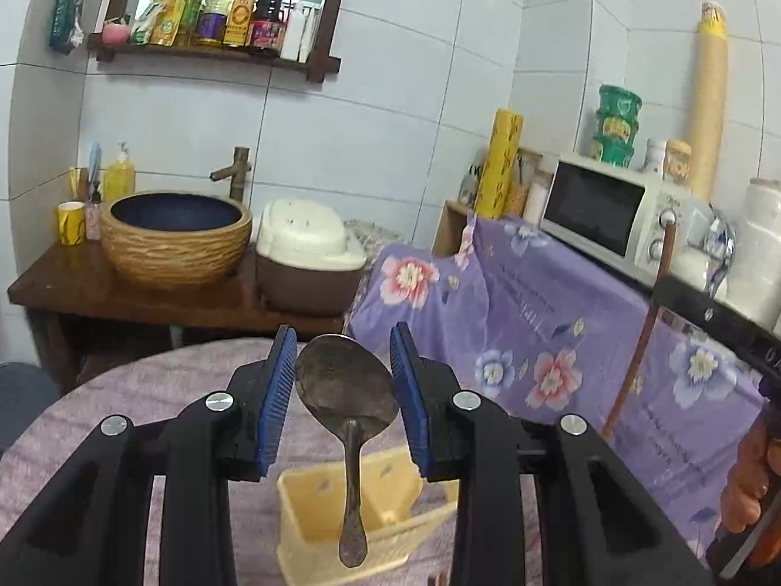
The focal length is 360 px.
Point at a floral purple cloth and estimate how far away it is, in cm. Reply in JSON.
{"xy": [534, 328], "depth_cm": 82.4}
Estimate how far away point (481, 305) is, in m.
0.928
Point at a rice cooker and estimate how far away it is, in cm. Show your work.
Pixel: (308, 259)
Opposite edges: (256, 251), (365, 264)
Apparent size = √((365 - 256)² + (264 - 251)²) = 110 px
Actual size ≈ 22.6 cm
Distance from the camera = focal length × actual size / apparent size = 360 × 22.6 / 110 = 74.0 cm
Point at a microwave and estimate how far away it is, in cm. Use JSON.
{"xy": [608, 211], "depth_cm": 74.2}
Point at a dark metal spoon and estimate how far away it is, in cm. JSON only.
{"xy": [344, 387], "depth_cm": 11.0}
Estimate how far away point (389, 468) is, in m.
0.273
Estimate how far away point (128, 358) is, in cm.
76.7
